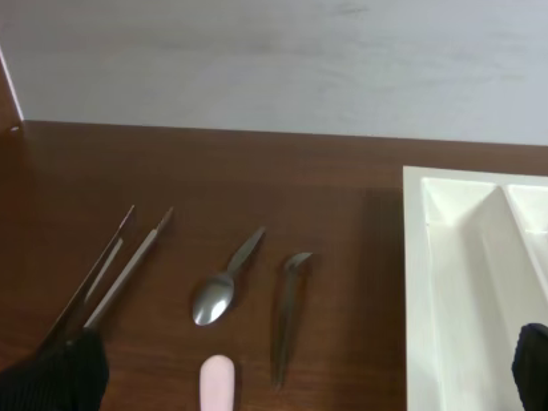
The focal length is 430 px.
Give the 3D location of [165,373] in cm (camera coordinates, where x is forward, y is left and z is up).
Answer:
(29.6, 7.1, -11.1)

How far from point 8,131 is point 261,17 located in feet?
1.368

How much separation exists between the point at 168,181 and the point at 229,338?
255 millimetres

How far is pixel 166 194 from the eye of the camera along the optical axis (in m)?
0.497

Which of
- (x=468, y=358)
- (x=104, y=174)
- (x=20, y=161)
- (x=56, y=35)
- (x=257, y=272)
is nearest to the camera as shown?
(x=468, y=358)

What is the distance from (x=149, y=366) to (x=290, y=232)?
177 millimetres

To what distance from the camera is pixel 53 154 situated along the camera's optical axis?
599mm

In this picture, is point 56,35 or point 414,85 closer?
point 414,85

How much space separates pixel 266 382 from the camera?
0.932 feet

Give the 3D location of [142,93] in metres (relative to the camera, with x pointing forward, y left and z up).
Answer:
(0.641, 0.188, 0.162)

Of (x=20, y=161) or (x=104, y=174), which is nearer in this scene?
(x=104, y=174)

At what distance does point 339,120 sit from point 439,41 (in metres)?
0.164

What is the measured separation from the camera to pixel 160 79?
0.623 m

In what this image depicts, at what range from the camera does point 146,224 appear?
447mm

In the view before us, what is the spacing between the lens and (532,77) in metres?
0.515

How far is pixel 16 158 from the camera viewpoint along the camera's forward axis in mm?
592

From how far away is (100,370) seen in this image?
98 mm

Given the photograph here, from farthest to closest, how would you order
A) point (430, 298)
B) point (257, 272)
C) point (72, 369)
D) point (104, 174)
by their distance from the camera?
point (104, 174) > point (257, 272) > point (430, 298) > point (72, 369)

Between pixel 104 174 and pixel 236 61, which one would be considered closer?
pixel 104 174

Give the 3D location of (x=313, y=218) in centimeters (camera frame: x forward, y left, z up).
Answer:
(44.0, -4.1, -1.3)

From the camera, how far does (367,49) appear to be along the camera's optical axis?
0.542 metres

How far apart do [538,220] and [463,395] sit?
21.1 centimetres

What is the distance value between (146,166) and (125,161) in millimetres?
34
